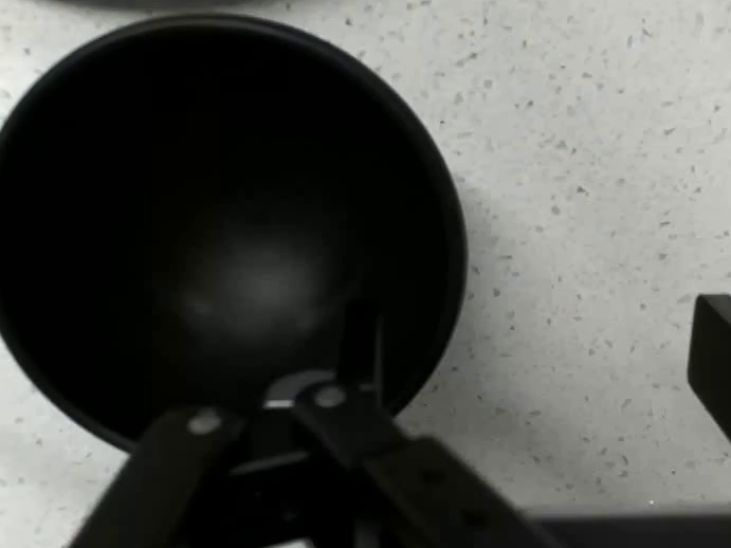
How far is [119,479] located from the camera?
0.104 metres

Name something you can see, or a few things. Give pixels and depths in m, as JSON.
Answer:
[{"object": "bowl", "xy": [188, 199], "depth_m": 0.225}]

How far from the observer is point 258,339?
0.233 meters

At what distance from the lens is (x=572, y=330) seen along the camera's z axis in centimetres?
26.2

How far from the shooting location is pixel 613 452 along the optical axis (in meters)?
0.274

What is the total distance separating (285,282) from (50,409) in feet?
0.343

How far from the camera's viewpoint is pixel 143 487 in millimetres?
102

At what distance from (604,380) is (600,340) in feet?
0.048

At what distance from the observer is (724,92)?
238mm

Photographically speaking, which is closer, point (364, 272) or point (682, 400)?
point (364, 272)

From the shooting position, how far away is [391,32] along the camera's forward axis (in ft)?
0.766

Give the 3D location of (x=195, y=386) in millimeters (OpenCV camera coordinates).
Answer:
(-48, 32, 222)

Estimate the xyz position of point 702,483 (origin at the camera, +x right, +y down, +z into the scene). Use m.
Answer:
(0.122, 0.076, 0.276)

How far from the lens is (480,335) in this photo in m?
0.262

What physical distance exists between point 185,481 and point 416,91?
0.165 meters

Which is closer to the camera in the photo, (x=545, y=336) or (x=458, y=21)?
(x=458, y=21)

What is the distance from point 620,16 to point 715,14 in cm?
2.9

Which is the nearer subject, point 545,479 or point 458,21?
point 458,21
